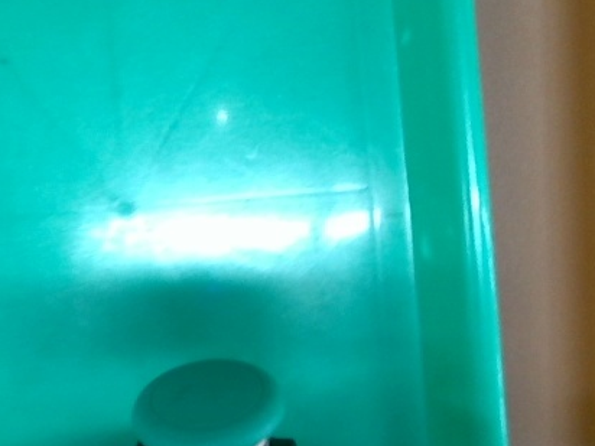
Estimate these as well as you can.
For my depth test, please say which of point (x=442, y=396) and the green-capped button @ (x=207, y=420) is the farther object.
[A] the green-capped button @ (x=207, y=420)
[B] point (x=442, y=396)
[B]
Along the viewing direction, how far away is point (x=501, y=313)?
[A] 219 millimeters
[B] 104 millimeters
[A]
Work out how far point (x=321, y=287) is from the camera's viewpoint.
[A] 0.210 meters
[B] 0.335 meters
[A]
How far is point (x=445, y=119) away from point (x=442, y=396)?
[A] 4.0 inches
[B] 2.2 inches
[A]
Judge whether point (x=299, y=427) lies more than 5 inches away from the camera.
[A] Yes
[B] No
[A]
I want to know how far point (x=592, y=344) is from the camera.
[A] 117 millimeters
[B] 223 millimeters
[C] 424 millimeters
[B]
